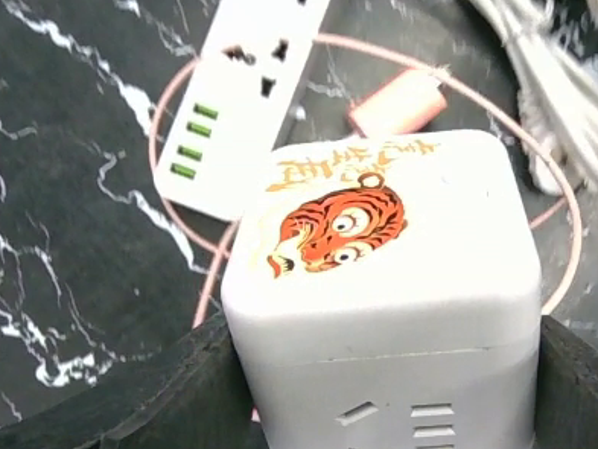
1. Tell me if the surface at (225, 232) is nearer to the camera than 80 centimetres.
Options: Yes | No
Yes
2. How far into the scene is the surface at (194, 396), counting from the camera?
Options: 6 centimetres | 10 centimetres
10 centimetres
3. The surface at (155, 122) — depth?
Options: 65 centimetres | 37 centimetres | 115 centimetres | 21 centimetres
37 centimetres
